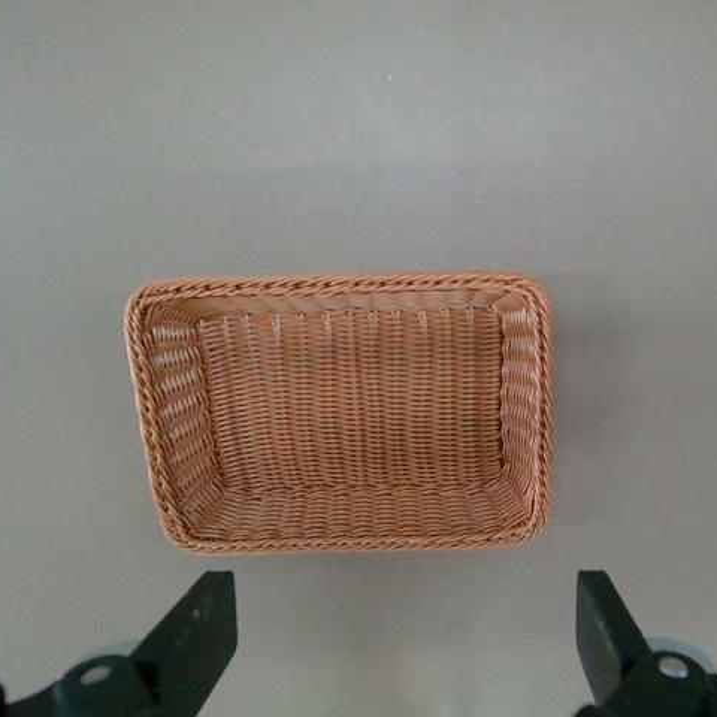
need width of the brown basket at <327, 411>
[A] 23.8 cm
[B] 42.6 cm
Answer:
A
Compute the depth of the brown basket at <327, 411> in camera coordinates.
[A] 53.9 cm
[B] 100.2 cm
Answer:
A
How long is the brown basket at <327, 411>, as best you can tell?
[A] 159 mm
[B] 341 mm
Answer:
B
